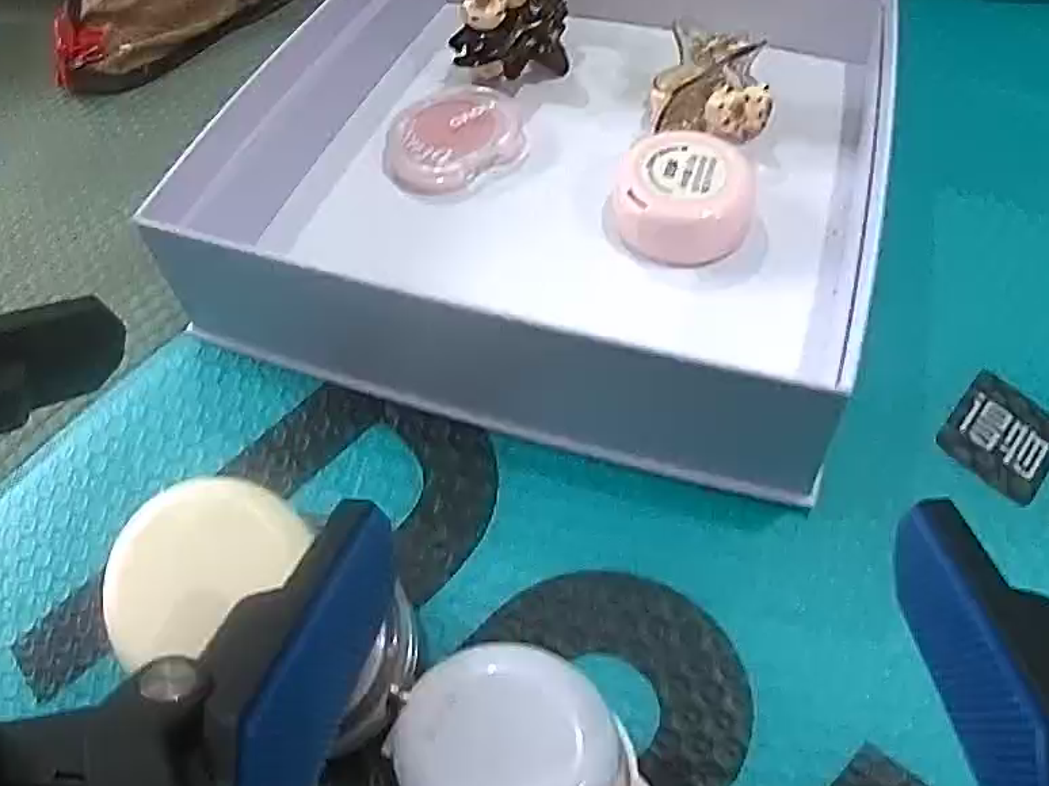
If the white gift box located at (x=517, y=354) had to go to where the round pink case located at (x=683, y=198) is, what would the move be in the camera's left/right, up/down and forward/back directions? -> 4.6 cm right, 4.7 cm up, 6.1 cm forward
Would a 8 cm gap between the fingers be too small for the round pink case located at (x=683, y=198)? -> Nope
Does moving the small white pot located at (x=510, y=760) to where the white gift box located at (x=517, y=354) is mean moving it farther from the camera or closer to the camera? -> Farther
